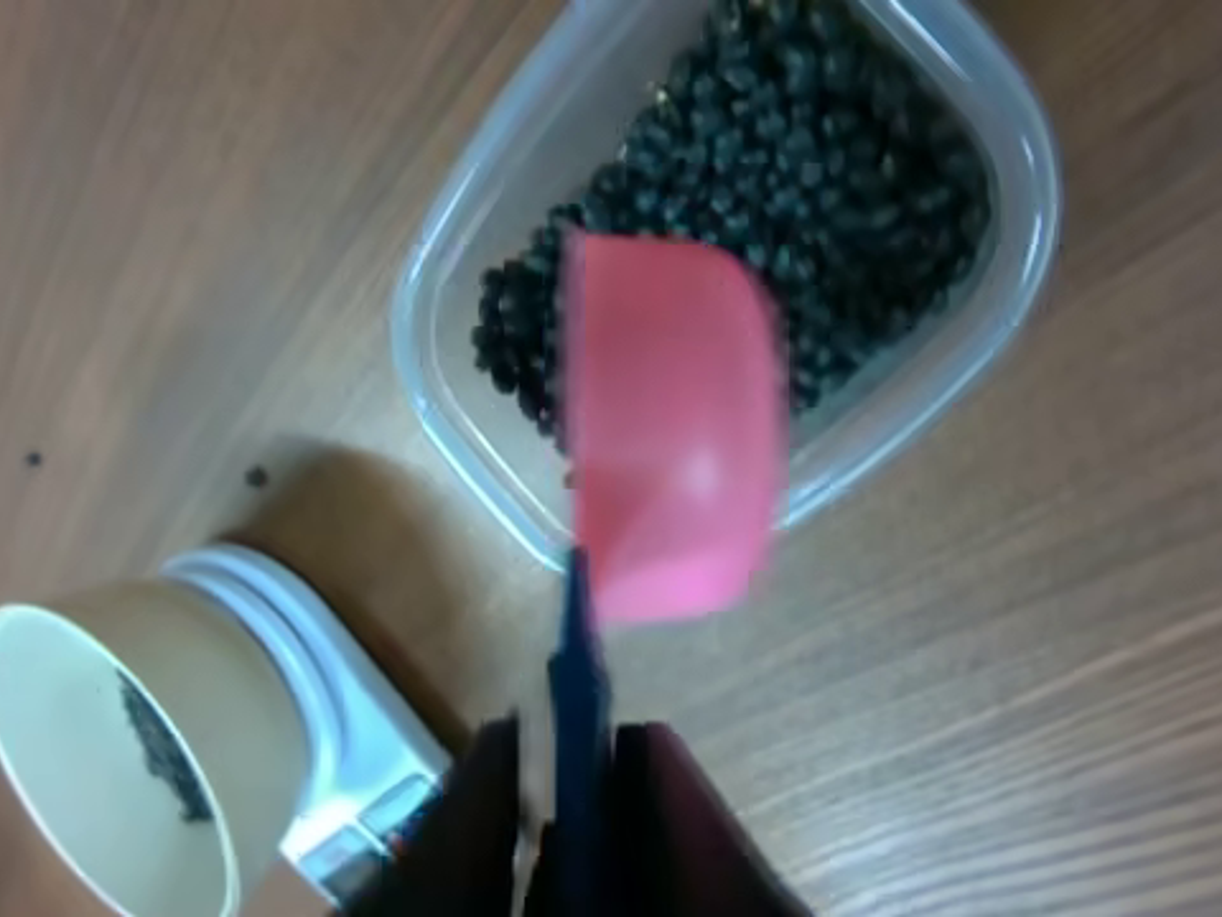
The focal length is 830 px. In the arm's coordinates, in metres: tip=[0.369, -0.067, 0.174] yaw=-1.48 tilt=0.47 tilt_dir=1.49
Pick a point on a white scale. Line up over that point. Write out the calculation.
White scale: at (378, 760)
Going straight down, the gripper lands at: (805, 455)
Error right in the image ≈ -0.189 m
Error up in the image ≈ -0.201 m
Image right, in the arm's axes = (cos(yaw), sin(yaw)) = (cos(-1.48), sin(-1.48)) = (0.091, -0.996)
Image up, in the arm's axes = (-sin(yaw), cos(yaw)) = (0.996, 0.091)
Move = error right * image right + error up * image up = -0.189 * (0.091, -0.996) + (-0.201) * (0.996, 0.091) = (-0.217, 0.170) m
Goal = tip + move = (0.369, -0.067) + (-0.217, 0.170) = (0.152, 0.103) m
Distance to move = sqrt((-0.217)^2 + 0.170^2) = 0.276 m
Lined up already (within 0.02 m)? 0.276 >= 0.02, so no
